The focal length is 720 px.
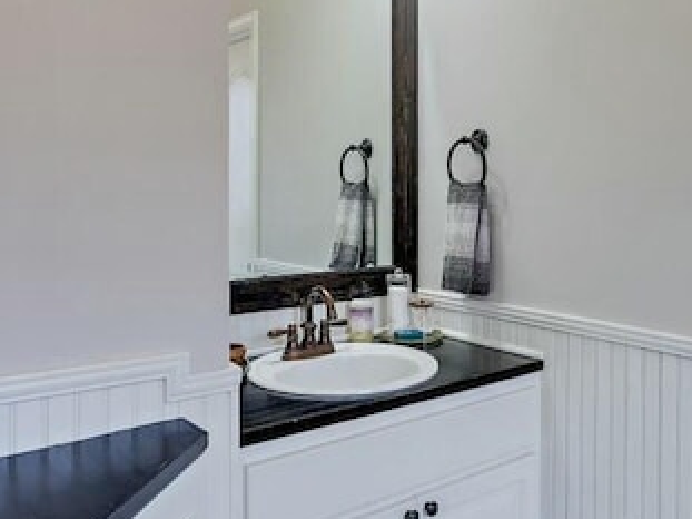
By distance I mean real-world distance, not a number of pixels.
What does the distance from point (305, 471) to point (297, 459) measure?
1.4 inches

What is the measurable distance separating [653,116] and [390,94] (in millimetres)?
924

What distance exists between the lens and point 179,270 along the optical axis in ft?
4.76

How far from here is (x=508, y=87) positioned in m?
1.96

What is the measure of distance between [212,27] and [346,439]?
0.90 m

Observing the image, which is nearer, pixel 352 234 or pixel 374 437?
pixel 374 437

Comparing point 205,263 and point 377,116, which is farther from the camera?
point 377,116

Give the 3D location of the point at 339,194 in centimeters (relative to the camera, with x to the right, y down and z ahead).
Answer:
(-1, -20, 225)

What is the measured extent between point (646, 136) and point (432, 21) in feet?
2.95

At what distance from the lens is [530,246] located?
76.2 inches

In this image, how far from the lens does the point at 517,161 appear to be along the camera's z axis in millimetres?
1953

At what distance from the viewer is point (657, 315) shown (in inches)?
63.0

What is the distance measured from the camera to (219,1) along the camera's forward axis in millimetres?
1454

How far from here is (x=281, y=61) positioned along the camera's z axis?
2147mm

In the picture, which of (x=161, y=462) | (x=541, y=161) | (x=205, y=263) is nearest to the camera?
(x=161, y=462)

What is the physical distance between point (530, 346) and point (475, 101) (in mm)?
733

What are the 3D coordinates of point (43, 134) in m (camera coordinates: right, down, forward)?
(-0.51, -0.22, 1.32)

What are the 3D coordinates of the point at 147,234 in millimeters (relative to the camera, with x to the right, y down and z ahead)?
(-363, -49, 1414)

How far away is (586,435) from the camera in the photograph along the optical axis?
5.91 ft

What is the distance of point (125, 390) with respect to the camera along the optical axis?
1402mm

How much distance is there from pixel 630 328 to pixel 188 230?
103 centimetres

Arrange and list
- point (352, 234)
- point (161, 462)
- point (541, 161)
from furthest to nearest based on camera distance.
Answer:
point (352, 234)
point (541, 161)
point (161, 462)
